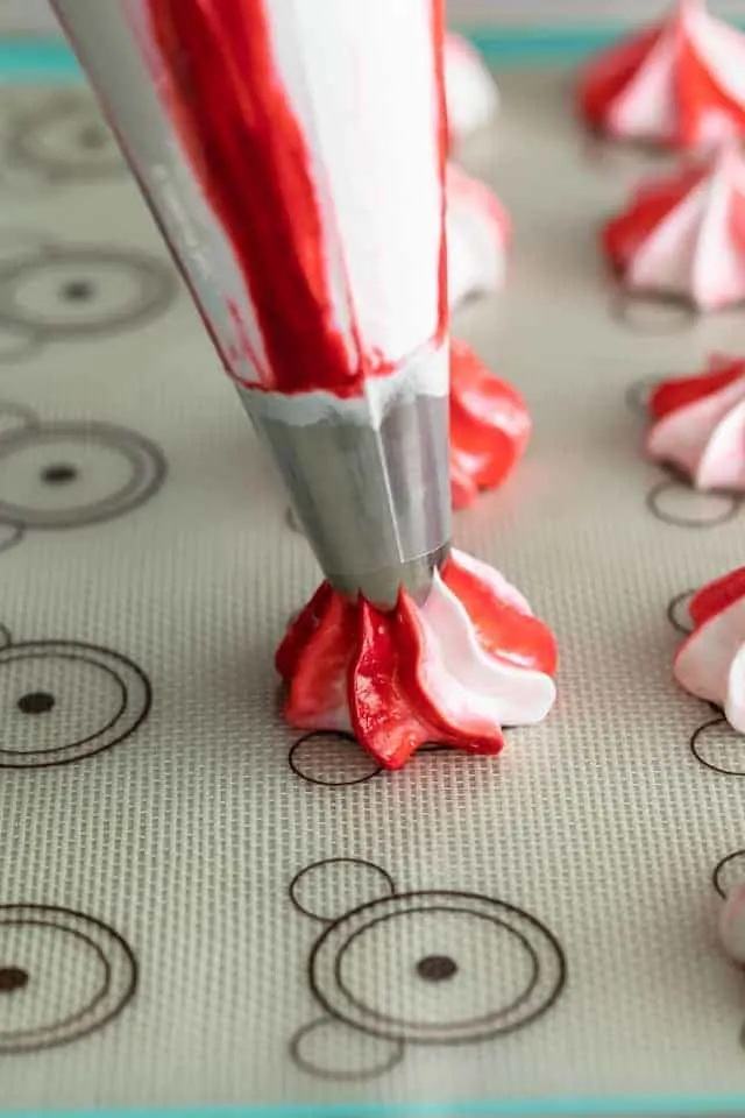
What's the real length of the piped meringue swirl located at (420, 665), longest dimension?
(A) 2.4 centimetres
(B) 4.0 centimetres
(B) 4.0 centimetres
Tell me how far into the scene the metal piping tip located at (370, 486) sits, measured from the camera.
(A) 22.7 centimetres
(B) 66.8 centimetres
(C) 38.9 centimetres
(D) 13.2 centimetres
(C) 38.9 centimetres
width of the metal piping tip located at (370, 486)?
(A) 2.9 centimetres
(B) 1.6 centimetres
(A) 2.9 centimetres
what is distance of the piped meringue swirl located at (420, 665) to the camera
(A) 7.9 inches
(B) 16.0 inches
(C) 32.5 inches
(B) 16.0 inches
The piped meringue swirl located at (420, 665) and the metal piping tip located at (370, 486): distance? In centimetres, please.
3.2 centimetres
